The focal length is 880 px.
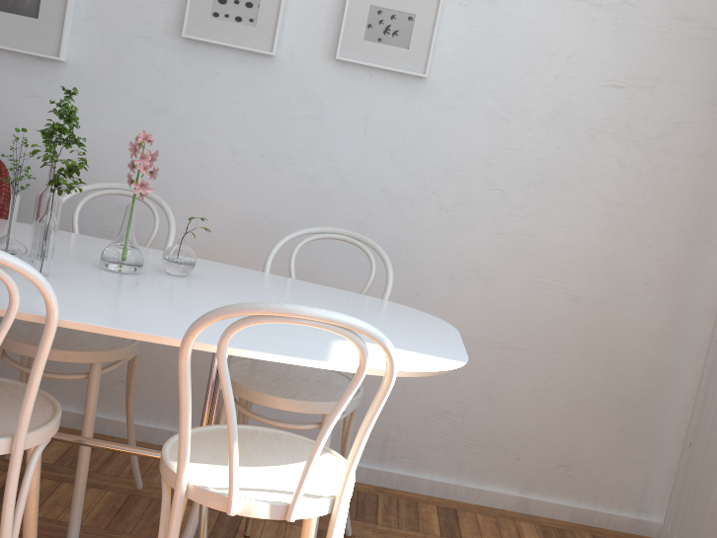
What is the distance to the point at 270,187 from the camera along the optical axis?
3.02 meters

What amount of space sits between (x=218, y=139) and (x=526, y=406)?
143cm

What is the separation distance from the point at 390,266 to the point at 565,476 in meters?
1.13

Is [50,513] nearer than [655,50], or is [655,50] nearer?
[50,513]

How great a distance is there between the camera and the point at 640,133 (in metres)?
2.95

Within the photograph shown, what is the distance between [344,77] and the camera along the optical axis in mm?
2954

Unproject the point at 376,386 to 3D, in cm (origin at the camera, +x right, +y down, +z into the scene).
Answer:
(7, 42, 311)

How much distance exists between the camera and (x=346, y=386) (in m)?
2.49

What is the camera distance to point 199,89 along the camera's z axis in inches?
117

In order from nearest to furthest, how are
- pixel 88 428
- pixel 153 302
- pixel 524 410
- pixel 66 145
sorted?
pixel 153 302
pixel 66 145
pixel 88 428
pixel 524 410

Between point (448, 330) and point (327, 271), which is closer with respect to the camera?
point (448, 330)

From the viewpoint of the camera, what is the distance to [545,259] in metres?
3.02

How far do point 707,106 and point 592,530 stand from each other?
5.06ft

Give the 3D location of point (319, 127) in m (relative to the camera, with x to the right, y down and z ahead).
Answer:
(-0.13, -0.48, 2.98)

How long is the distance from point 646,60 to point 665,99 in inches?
5.7

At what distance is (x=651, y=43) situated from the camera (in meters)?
2.90

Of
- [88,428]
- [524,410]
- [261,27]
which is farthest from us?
[524,410]

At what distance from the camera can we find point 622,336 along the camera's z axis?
306 centimetres

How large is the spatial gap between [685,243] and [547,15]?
0.92 metres

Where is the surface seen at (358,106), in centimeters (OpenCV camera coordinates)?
(0, -55, 297)

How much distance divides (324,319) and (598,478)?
201cm

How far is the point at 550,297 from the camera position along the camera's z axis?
9.99 feet

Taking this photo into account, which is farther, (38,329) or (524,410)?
(524,410)
